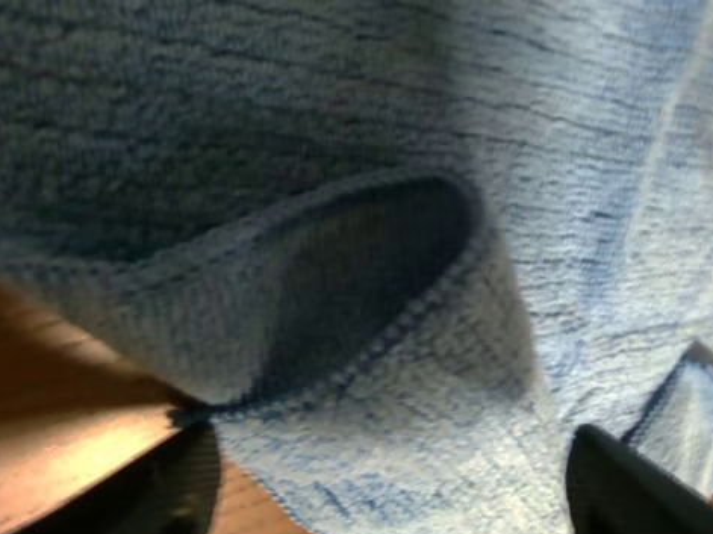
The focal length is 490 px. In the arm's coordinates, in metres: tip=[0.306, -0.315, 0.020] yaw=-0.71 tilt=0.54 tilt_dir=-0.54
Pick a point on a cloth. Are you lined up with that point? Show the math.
Cloth: at (406, 217)
Where the gripper would land: (366, 426)
Offset right in the picture: about 0.016 m
Offset up in the picture: about 0.039 m
Picture right, in the arm's axes = (cos(yaw), sin(yaw)) = (cos(-0.71), sin(-0.71)) = (0.758, -0.652)
Picture up, in the arm's axes = (-sin(yaw), cos(yaw)) = (0.652, 0.758)
Move = offset right * picture right + offset up * picture up = 0.016 * (0.758, -0.652) + 0.039 * (0.652, 0.758) = (0.038, 0.019) m
Target = tip + move = (0.306, -0.315) + (0.038, 0.019) = (0.344, -0.296) m
Length of the move = sqrt(0.038^2 + 0.019^2) = 0.042 m
Lined up (within 0.02 m)? 0.042 >= 0.02, so no
